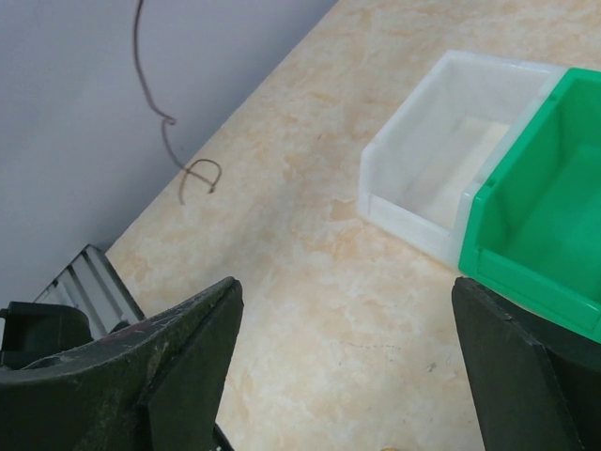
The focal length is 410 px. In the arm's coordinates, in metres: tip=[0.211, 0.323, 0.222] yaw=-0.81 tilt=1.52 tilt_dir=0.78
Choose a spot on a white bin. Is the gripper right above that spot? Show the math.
White bin: pixel (438, 147)
Where the gripper would land: (465, 408)
Gap right in the image ≈ 0.016 m, after correcting for the viewing angle (in raw pixels, the point is left of the landing spot)
Gap up in the image ≈ 0.258 m
Image right, in the arm's axes = (cos(yaw), sin(yaw)) = (cos(-0.81), sin(-0.81)) = (0.689, -0.724)
Image up, in the arm's axes = (-sin(yaw), cos(yaw)) = (0.724, 0.689)
Move = gap right * image right + gap up * image up = 0.016 * (0.689, -0.724) + 0.258 * (0.724, 0.689) = (0.198, 0.166) m
Goal = tip + move = (0.211, 0.323) + (0.198, 0.166) = (0.409, 0.489) m
Distance to move = sqrt(0.198^2 + 0.166^2) = 0.258 m
Lined up (within 0.02 m)? 0.258 >= 0.02, so no
